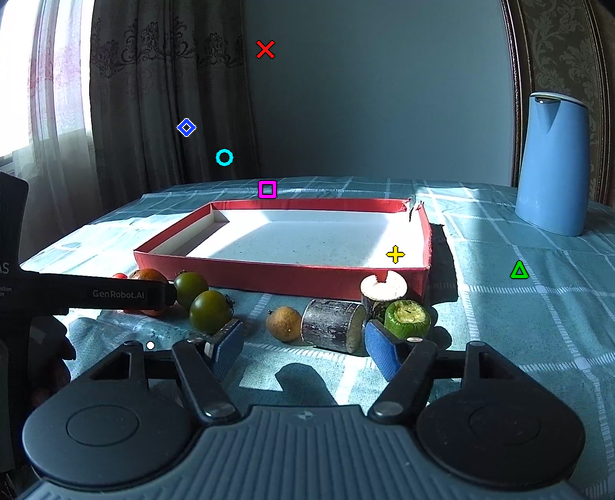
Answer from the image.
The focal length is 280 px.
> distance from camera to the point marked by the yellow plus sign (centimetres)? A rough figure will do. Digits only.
30
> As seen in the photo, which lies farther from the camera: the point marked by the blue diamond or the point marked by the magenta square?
point marked by the blue diamond
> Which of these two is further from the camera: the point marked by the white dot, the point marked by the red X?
point marked by the red X
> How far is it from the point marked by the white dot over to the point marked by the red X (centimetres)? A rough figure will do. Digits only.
148
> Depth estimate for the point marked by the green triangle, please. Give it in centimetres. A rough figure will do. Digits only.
25
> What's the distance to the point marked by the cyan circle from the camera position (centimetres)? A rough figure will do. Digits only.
131
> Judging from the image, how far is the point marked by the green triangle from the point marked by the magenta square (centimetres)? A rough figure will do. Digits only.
52
